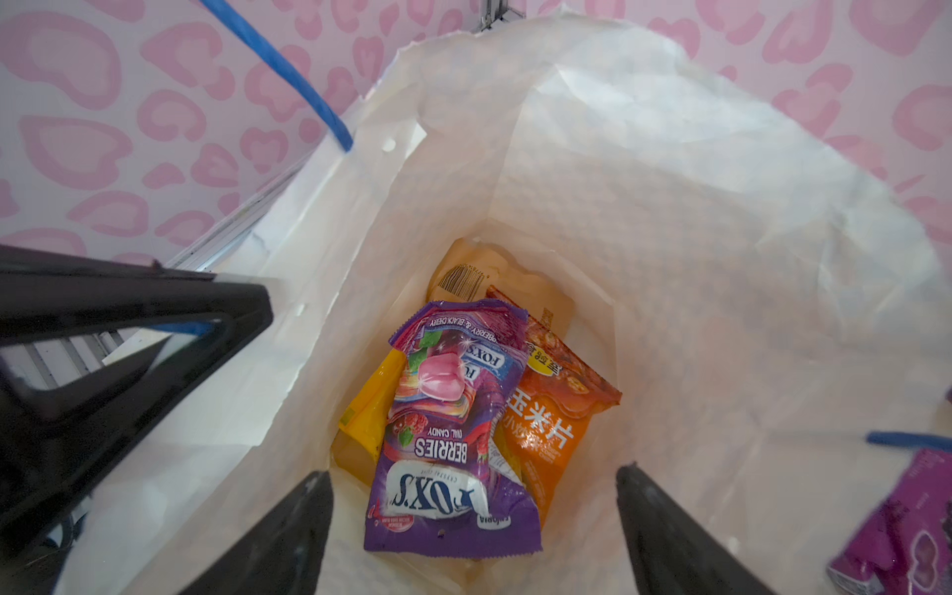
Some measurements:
> Find the yellow packet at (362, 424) in the camera frame (x right, y down, z forward) and report its coordinates in m.
(-0.088, 0.094, 0.265)
